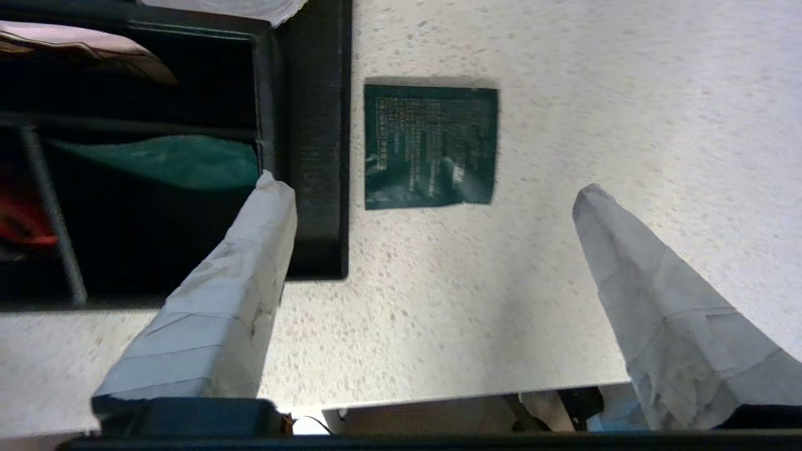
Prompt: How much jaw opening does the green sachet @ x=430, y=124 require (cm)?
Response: About 7.7 cm, judging by the image.

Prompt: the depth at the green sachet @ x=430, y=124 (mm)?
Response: Around 230 mm.

